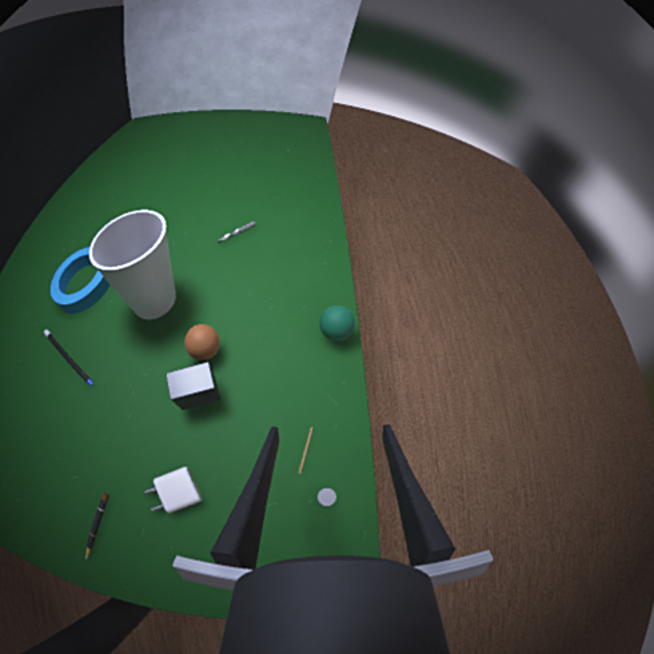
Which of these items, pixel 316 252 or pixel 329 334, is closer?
pixel 329 334

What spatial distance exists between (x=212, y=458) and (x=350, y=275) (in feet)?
1.00

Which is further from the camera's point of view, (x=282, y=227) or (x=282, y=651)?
(x=282, y=227)

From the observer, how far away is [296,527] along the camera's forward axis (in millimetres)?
232

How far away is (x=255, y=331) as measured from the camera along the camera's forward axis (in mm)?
334

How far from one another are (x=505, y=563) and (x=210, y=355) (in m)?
1.61

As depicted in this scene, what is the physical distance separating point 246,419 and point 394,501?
0.97 metres

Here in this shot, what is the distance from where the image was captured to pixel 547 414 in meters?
1.33

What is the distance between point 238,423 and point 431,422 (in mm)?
1105

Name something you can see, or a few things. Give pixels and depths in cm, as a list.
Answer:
- charger (175, 490): 21.2 cm
- cup (143, 274): 23.8 cm
- pen (96, 522): 17.2 cm
- coin (326, 497): 25.2 cm
- block (192, 386): 24.3 cm
- ball (337, 323): 31.6 cm

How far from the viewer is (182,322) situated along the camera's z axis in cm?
31.9

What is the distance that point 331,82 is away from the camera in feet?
2.19

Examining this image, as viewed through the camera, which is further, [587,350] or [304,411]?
[587,350]

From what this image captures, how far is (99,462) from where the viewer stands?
0.21 meters

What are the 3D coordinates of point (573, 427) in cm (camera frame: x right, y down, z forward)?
(169.0, 65.6, 132.0)

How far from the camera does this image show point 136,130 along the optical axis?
58.6 centimetres

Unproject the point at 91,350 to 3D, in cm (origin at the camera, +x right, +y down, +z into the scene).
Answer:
(-30.0, 2.5, 27.1)

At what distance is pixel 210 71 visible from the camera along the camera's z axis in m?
0.58
